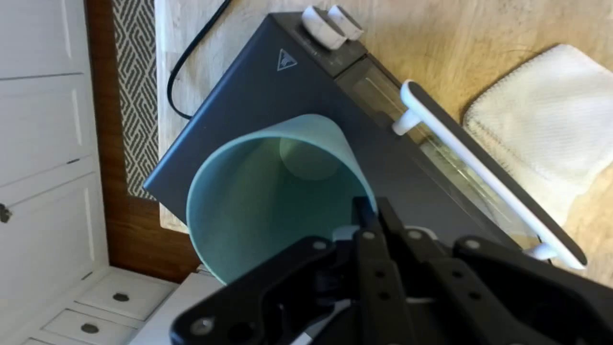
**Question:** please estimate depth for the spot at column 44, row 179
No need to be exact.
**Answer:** 131 centimetres.

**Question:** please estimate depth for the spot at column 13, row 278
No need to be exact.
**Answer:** 125 centimetres.

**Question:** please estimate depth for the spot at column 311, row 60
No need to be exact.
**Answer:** 27 centimetres.

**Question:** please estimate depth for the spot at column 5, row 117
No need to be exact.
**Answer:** 112 centimetres.

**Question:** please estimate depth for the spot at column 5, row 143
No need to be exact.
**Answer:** 114 centimetres.

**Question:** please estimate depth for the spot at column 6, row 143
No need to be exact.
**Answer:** 114 centimetres.

